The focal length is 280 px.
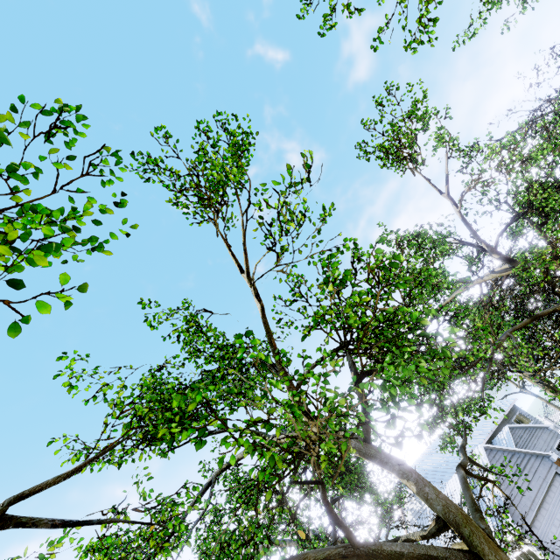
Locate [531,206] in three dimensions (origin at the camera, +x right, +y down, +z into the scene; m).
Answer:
(11.10, -3.26, 12.35)

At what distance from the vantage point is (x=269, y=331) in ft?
26.4

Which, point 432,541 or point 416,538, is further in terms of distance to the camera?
point 432,541

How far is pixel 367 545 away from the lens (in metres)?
5.06

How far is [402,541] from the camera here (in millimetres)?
5719

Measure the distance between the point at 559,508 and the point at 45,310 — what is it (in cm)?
2711

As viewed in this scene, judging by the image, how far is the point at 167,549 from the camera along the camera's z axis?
574 centimetres

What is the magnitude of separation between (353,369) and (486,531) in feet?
12.3

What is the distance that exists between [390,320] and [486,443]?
99.8ft

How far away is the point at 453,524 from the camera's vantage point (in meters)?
5.04

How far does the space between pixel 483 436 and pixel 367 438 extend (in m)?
30.3

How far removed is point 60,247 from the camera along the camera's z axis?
7.57 feet

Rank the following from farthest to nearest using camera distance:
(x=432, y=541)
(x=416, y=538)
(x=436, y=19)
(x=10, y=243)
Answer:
(x=432, y=541) > (x=436, y=19) > (x=416, y=538) > (x=10, y=243)

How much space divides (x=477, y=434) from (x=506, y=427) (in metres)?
3.86

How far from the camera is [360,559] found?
5.00 metres

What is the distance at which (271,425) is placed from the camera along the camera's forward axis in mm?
4074

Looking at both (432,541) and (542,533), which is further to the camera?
(432,541)

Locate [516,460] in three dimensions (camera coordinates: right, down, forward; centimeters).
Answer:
(1589, 1213, 1880)

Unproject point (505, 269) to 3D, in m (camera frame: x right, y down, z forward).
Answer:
(10.45, -0.47, 12.99)

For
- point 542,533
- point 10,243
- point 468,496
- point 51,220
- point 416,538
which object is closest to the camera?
point 10,243

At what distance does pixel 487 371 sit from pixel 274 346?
318 inches

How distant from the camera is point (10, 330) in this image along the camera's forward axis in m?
2.04
